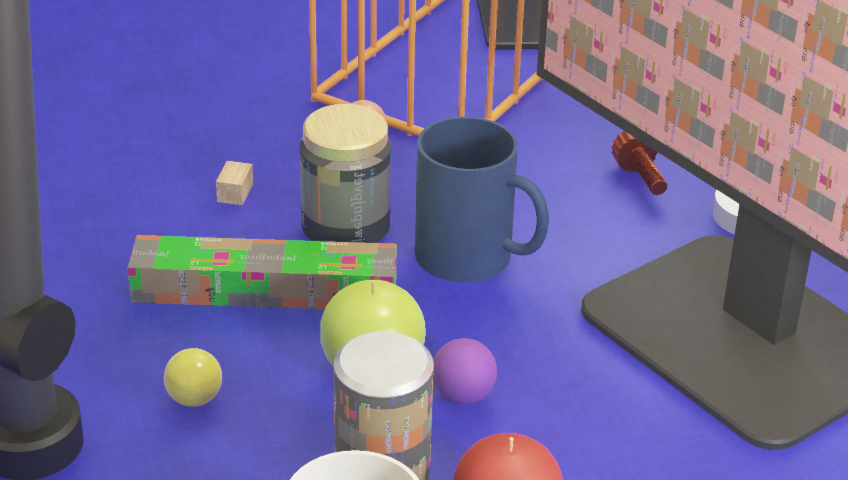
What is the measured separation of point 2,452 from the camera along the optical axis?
1.20m

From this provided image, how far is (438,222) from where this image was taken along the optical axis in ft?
4.55

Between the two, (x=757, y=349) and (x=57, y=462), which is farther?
(x=757, y=349)

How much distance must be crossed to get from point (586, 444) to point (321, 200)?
0.31 m

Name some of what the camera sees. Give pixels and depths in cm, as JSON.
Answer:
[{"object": "block", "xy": [234, 182], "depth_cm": 148.7}, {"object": "box", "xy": [252, 270], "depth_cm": 136.1}]

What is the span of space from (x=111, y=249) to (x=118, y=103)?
0.762 feet

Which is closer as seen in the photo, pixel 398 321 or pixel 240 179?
pixel 398 321

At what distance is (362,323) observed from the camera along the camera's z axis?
1.26m

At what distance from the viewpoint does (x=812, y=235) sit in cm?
125.0

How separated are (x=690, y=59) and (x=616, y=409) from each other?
0.873ft

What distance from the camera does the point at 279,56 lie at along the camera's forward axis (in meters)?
1.70

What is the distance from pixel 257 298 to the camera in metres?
1.38

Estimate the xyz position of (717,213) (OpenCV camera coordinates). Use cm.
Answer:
(25.2, -2.3, 148.6)

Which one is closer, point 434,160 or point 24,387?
point 24,387

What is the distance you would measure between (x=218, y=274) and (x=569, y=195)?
335 millimetres

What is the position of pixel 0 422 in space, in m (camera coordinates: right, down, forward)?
(-0.295, 0.127, 1.209)

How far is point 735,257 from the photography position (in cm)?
134.2

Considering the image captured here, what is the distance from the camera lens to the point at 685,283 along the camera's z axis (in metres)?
1.40
